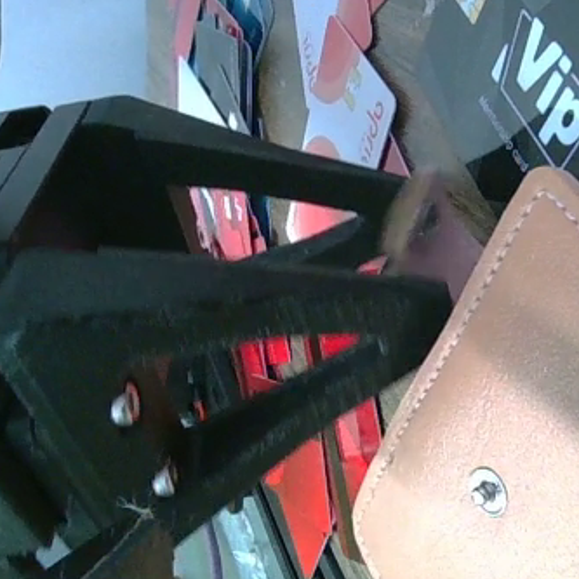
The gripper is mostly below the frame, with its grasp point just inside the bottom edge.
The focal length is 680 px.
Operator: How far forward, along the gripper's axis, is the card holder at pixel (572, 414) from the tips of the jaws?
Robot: 0.5 inches
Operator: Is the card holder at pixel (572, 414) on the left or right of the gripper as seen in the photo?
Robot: right
